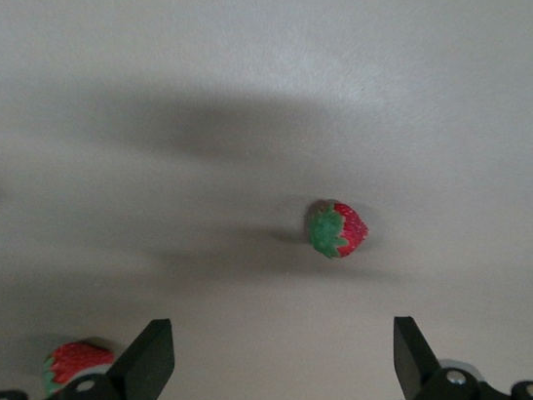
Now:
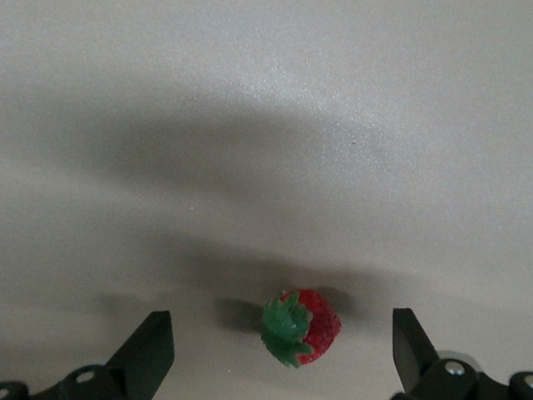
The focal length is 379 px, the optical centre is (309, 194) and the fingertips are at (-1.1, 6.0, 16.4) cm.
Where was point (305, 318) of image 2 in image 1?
[340, 221]
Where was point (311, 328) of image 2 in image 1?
[345, 226]
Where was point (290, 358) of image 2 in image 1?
[331, 250]
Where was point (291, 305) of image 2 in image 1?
[329, 213]
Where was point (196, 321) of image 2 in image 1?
[246, 238]
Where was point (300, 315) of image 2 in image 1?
[336, 219]
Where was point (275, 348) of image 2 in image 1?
[317, 244]
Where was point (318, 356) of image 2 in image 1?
[353, 248]
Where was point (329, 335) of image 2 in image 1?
[359, 235]
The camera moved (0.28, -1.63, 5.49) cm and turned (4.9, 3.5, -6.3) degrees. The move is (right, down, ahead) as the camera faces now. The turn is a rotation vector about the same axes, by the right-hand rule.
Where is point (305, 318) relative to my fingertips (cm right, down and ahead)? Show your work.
Same point in image 1: (340, 221)
Lens distortion: small
Corrected for the turn = (340, 221) rotated by (-4.9, -3.5, 6.3) degrees = (312, 256)
Shift in y = 256 − 318 = -62 px
Pixels from centre = 256 − 194 = 62 px
Depth = (focal length × move down − pixels from centre × move ahead) / shift = (379 × (-1.63) − 62 × 5.49) / (-62) = (-617.77 − 340.38) / (-62) = -958.15 / (-62) = 15.5 cm
Right of the camera = (x − centre x) × depth / focal length = (305 − 309) × 15.5 / 379 = -0.2 cm
Down from the camera = (y − centre y) × depth / focal length = (318 − 194) × 15.5 / 379 = 5.1 cm
Offset = (right, down, depth) − fingertips = (-0.2, 5.1, 15.5) − (-1.1, 6.0, 16.4) = (0.9, -0.9, -0.9) cm
Between the fingers? yes
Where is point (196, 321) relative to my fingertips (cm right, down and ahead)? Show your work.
Same point in image 1: (246, 238)
Lens distortion: small
Corrected for the turn = (246, 238) rotated by (-4.9, -3.5, 6.3) degrees = (215, 263)
Shift in y = 263 − 321 = -58 px
Pixels from centre = 263 − 194 = 69 px
Depth = (focal length × move down − pixels from centre × move ahead) / shift = (379 × (-1.63) − 69 × 5.49) / (-58) = (-617.77 − 378.81) / (-58) = -996.58 / (-58) = 17.2 cm
Right of the camera = (x − centre x) × depth / focal length = (196 − 309) × 17.2 / 379 = -5.1 cm
Down from the camera = (y − centre y) × depth / focal length = (321 − 194) × 17.2 / 379 = 5.8 cm
Offset = (right, down, depth) − fingertips = (-5.1, 5.8, 17.2) − (-1.1, 6.0, 16.4) = (-4.0, -0.2, 0.8) cm
Between the fingers? maybe
